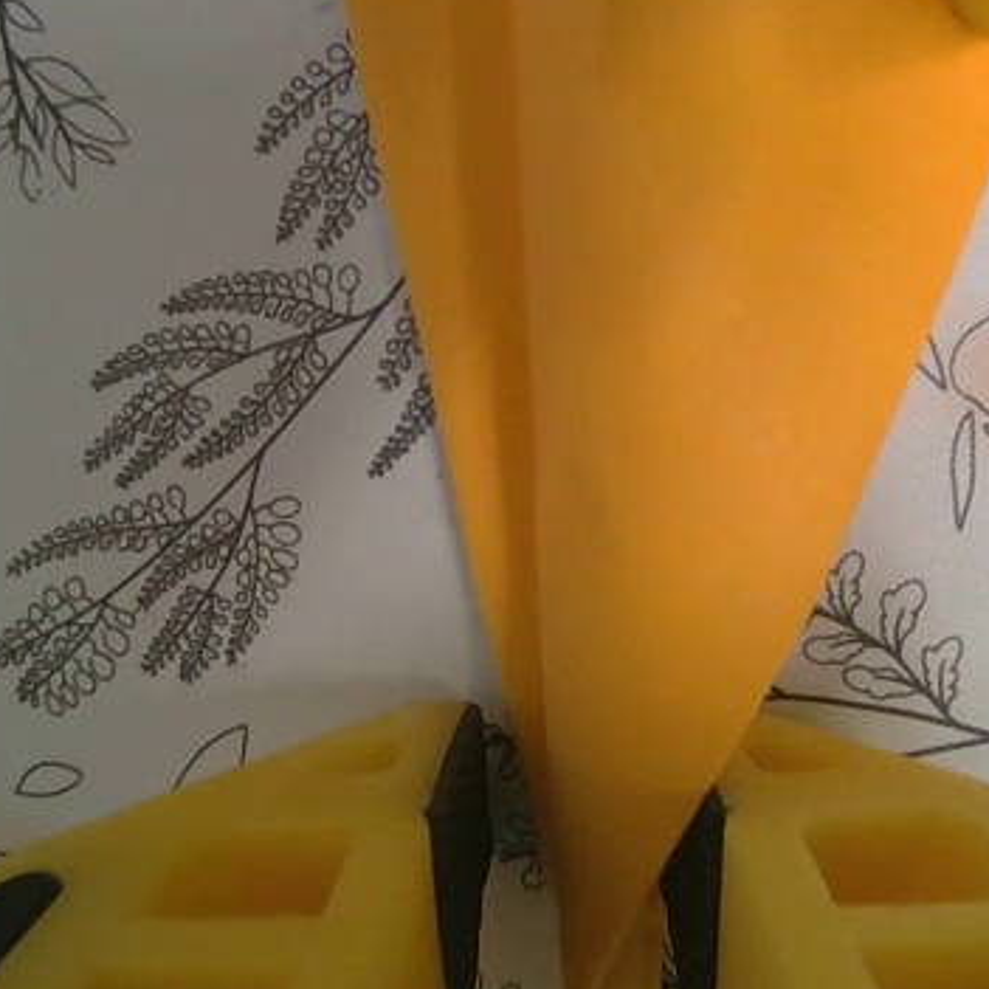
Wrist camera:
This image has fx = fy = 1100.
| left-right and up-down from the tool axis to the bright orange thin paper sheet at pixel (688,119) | right 0.8 centimeters, up 5.1 centimeters |
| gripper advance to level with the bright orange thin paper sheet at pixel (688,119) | 1.4 centimeters |
